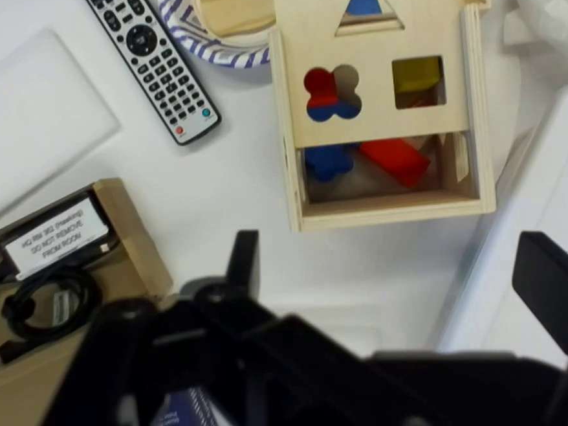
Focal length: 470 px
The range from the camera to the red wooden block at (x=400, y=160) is 39.1 cm.
